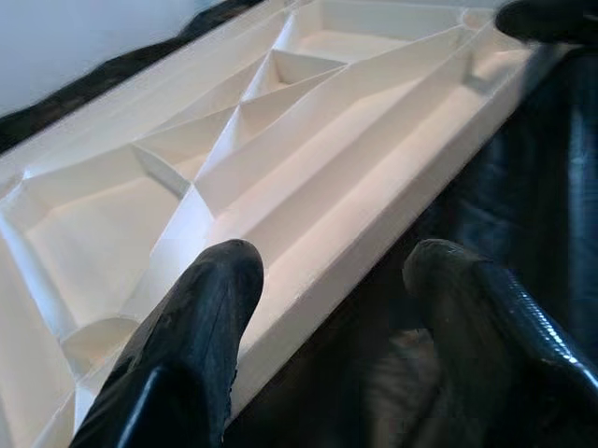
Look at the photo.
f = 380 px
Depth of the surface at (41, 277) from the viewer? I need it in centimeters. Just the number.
19.9

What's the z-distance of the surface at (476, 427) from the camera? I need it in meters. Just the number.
0.067

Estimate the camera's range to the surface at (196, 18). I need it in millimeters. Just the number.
482

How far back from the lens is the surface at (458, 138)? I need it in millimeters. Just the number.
192

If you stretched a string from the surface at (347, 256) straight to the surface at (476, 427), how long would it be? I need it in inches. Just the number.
3.7

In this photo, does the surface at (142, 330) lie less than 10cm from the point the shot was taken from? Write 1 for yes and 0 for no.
1

